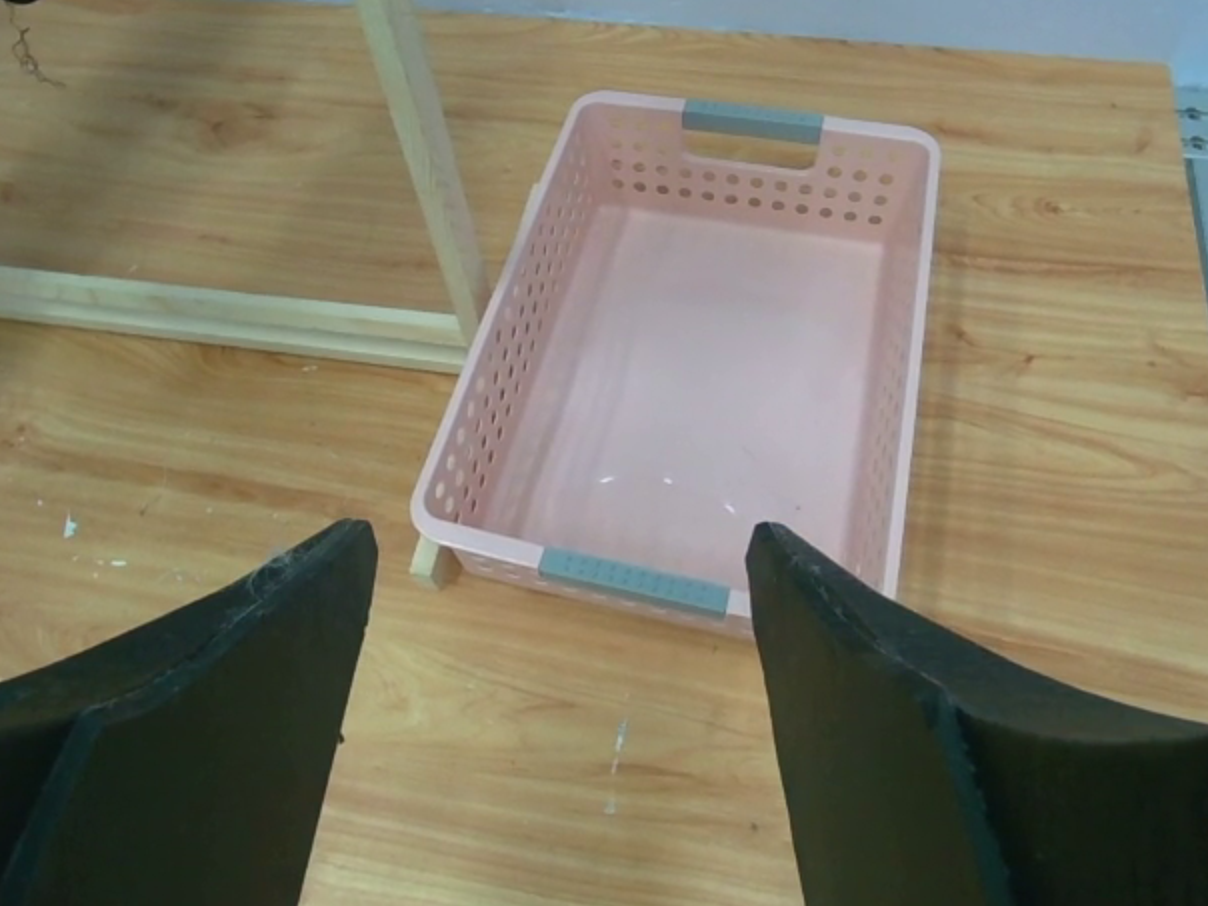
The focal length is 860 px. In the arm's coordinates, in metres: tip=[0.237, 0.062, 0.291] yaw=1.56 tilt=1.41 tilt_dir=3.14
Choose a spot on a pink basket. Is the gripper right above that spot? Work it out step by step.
Pink basket: pixel (681, 405)
Where the gripper would land: (629, 790)
Error right in the image ~ 0.034 m
Error up in the image ~ 0.205 m
Image right, in the arm's axes = (cos(yaw), sin(yaw)) = (cos(1.56), sin(1.56)) = (0.011, 1.000)
Image up, in the arm's axes = (-sin(yaw), cos(yaw)) = (-1.000, 0.011)
Move = error right * image right + error up * image up = 0.034 * (0.011, 1.000) + 0.205 * (-1.000, 0.011) = (-0.205, 0.036) m
Target = tip + move = (0.237, 0.062) + (-0.205, 0.036) = (0.032, 0.098) m
Distance to move = sqrt((-0.205)**2 + 0.036**2) = 0.208 m
Lined up (within 0.02 m)? 0.208 >= 0.02, so no
